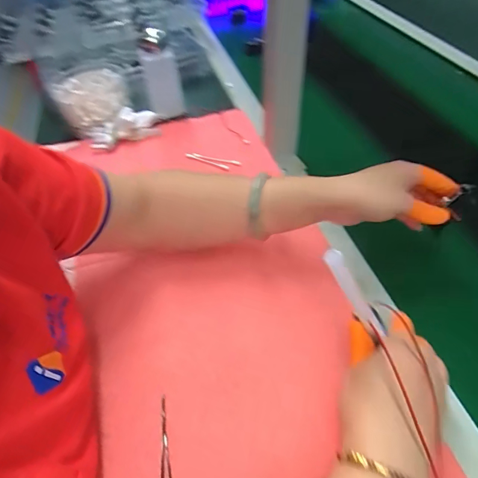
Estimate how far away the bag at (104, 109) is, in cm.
61.0
